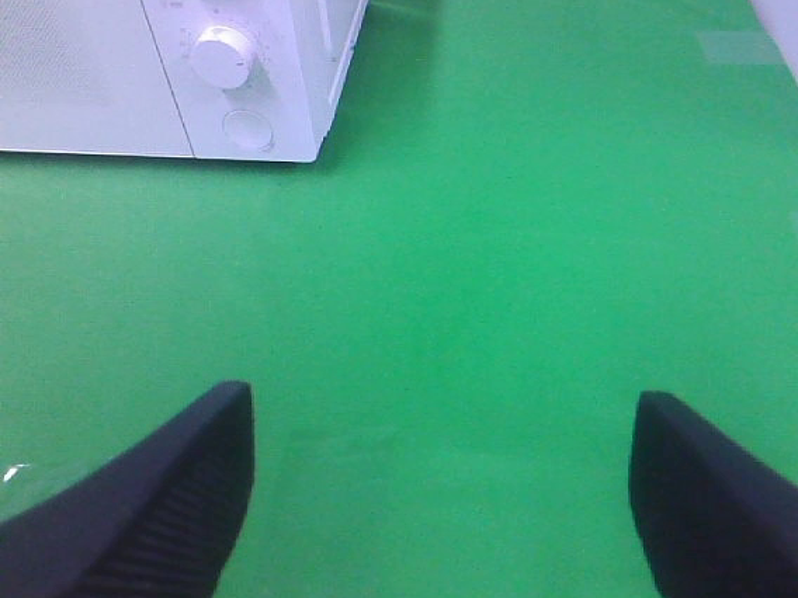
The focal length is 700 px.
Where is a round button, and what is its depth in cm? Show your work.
Pixel: (222, 56)
Endpoints: (212, 85), (233, 30)
Size in the image = √((233 − 212)² + (85 − 30)²) = 59 px
Physical size ≈ 3.8 cm
Depth = focal length × physical size / size in the image = 700 × 3.8 / 59 = 45.1 cm
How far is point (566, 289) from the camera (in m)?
0.459
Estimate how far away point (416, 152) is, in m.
0.556
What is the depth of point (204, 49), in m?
0.435
